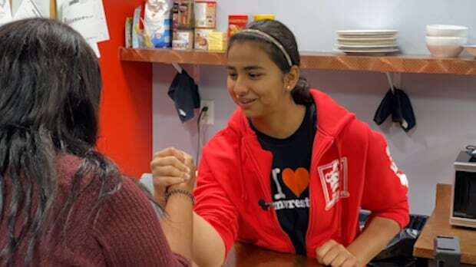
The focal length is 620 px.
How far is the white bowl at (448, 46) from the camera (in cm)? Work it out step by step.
Opposite edges: (425, 41), (465, 43)
Physical span ≈ 15.9 cm
Span in pixels = √((465 − 425)² + (43 − 41)²) = 40 px
Depth = focal length × physical span ÷ span in pixels = 620 × 15.9 ÷ 40 = 246.4 cm
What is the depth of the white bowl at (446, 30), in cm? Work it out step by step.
Opposite edges: (425, 30), (467, 31)
Physical span ≈ 16.6 cm
Span in pixels = √((467 − 425)² + (31 − 30)²) = 42 px
Depth = focal length × physical span ÷ span in pixels = 620 × 16.6 ÷ 42 = 245.0 cm
